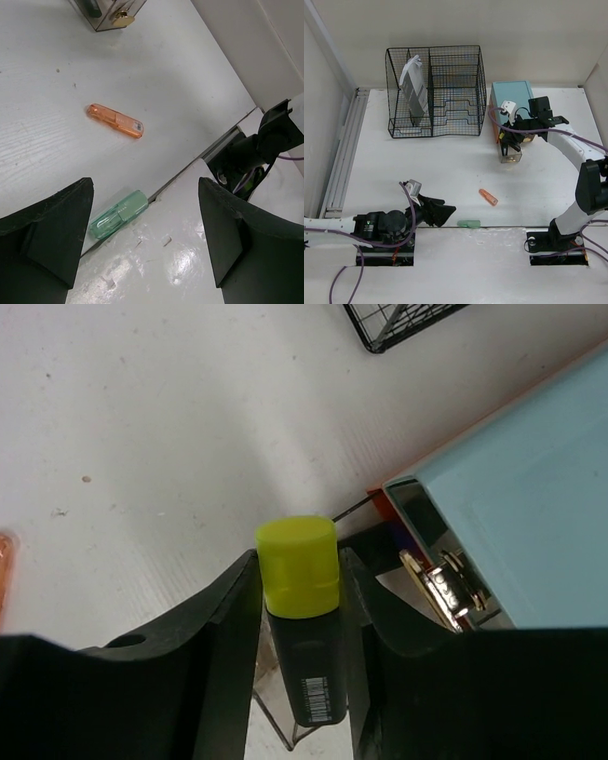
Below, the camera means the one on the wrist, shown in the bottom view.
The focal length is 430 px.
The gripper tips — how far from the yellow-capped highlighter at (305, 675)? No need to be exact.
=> 4 centimetres
